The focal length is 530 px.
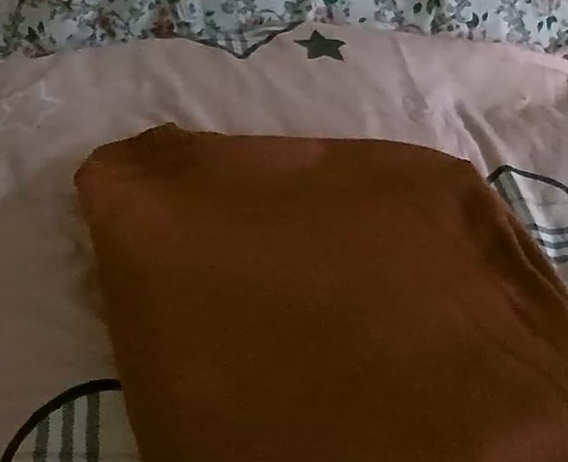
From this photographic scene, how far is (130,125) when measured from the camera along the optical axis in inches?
15.15

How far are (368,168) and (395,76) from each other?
0.15 metres

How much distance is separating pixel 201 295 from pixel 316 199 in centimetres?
9.9

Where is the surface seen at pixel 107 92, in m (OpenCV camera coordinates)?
(-0.135, -0.119, 0.414)

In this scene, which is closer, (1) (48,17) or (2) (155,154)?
(2) (155,154)

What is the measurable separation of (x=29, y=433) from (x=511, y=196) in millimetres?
356

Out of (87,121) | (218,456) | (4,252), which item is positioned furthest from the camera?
(87,121)

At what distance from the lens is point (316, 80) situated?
0.44m

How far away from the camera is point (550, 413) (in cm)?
22.0

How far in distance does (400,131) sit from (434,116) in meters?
0.04

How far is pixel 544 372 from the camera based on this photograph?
23.6cm

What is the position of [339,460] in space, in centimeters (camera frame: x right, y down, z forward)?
(2.6, 9.3, 20.8)

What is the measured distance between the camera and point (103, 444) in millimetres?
219

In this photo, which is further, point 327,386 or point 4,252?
point 4,252

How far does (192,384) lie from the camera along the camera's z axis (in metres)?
0.23

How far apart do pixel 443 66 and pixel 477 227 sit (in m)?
0.23

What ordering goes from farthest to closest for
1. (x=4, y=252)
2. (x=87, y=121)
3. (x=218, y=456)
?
(x=87, y=121) → (x=4, y=252) → (x=218, y=456)

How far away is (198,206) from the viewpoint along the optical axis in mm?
314

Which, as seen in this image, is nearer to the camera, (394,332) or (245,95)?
(394,332)

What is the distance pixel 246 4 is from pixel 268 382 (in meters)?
0.38

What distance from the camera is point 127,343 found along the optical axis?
243 millimetres

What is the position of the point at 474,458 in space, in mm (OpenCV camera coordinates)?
(86, 90, 206)

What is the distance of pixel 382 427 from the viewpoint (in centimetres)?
21.9
